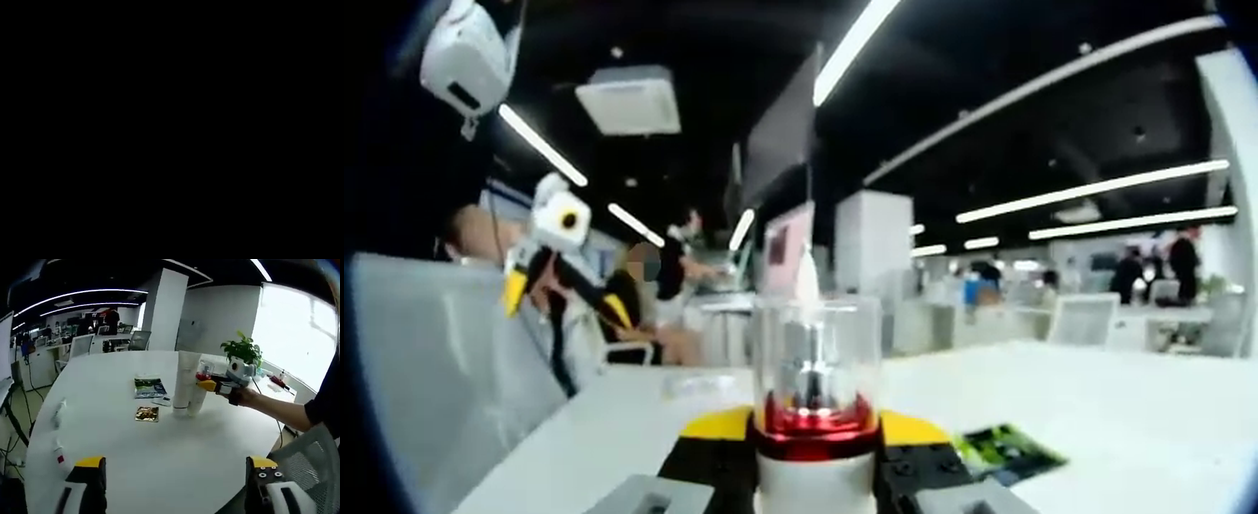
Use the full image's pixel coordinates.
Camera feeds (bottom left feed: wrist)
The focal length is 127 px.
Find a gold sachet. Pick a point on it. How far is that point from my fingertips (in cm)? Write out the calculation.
Where the fingertips would meet: at (174, 450), depth: about 12.4 cm
Gold sachet: at (146, 414), depth: about 35.6 cm
Ahead = object depth - fingertip depth = 35.6 - 12.4 = 23.2 cm
Right of the fingertips: about -8.5 cm
Down from the fingertips: about -1.3 cm
Straight-line distance = sqrt(ahead^2 + right^2 + down^2) = sqrt(23.2^2 + (-8.5)^2 + (-1.3)^2) = 24.7 cm
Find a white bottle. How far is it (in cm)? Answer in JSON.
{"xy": [197, 394], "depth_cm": 34.1}
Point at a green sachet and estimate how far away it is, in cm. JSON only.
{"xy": [147, 387], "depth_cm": 48.1}
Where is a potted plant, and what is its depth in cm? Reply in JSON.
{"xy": [242, 349], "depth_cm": 89.3}
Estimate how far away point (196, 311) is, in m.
2.882
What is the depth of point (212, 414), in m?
0.411
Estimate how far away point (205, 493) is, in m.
0.188
